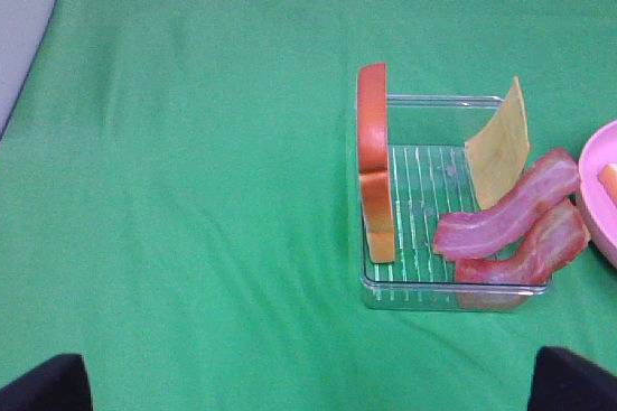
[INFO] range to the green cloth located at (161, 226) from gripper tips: 37.3 cm.
